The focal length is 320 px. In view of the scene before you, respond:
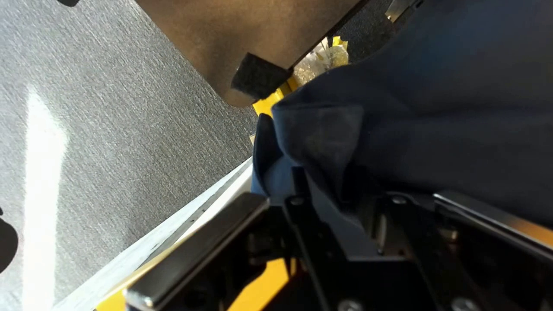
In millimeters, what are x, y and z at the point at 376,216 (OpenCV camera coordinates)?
(43, 27, 137)

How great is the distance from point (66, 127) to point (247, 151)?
0.710 metres

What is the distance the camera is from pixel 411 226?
0.343 feet

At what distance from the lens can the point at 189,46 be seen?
0.221 metres

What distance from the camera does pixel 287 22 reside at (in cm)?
20.4

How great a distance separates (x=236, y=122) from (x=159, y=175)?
36.5cm

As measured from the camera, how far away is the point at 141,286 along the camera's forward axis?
0.274 feet

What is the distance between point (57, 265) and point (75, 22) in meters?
1.004

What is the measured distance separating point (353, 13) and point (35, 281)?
1.778m

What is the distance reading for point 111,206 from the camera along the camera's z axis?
48.26 inches

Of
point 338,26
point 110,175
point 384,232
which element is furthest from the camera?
point 110,175

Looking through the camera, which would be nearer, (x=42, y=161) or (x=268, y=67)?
(x=268, y=67)

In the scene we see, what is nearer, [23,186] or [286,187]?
[286,187]

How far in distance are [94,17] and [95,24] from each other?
0.023 metres

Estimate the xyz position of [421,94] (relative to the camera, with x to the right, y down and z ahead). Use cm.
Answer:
(8.4, -3.5, 18.2)

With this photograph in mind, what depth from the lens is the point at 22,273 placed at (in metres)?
1.419

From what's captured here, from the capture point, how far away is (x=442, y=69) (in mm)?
181

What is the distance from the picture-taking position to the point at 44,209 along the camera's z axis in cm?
129.9

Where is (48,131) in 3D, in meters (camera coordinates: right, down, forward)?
(-0.862, -0.092, 1.203)

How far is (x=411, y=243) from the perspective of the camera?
0.094 metres

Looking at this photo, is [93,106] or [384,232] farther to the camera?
[93,106]

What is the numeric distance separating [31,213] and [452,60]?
5.330ft

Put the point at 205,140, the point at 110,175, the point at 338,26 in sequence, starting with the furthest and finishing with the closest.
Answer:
1. the point at 110,175
2. the point at 205,140
3. the point at 338,26
